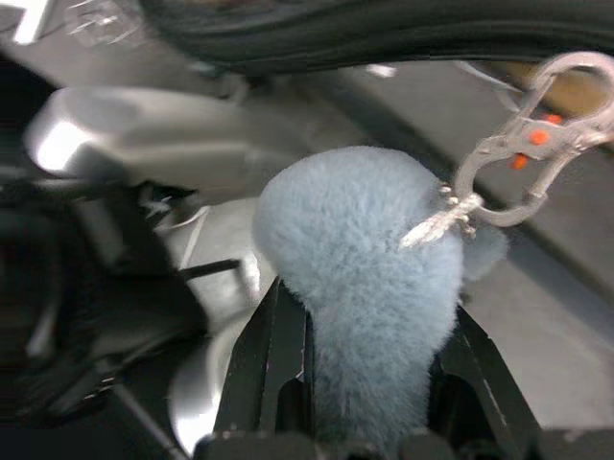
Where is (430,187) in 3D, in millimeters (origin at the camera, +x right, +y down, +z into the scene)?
(27, -9, 78)

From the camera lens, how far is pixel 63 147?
0.272 meters

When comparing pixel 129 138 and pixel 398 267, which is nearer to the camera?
pixel 398 267

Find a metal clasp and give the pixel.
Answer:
(537,143)

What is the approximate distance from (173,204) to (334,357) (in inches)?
13.21

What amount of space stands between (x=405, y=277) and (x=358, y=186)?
20 mm

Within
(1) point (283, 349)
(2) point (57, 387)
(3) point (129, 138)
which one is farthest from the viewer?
(3) point (129, 138)

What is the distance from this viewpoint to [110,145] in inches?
11.37

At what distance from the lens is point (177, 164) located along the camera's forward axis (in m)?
0.334

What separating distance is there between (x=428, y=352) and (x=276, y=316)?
2.8 centimetres

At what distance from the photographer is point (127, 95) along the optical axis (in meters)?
0.321

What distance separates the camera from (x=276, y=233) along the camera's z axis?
0.077m

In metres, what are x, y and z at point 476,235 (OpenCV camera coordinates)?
(0.040, 0.001, 0.086)

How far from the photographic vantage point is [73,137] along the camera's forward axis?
0.272 metres

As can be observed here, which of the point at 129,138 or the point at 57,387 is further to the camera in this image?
the point at 129,138

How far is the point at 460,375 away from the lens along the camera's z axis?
0.204 feet

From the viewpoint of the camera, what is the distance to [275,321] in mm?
70

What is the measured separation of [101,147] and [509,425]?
0.307 m
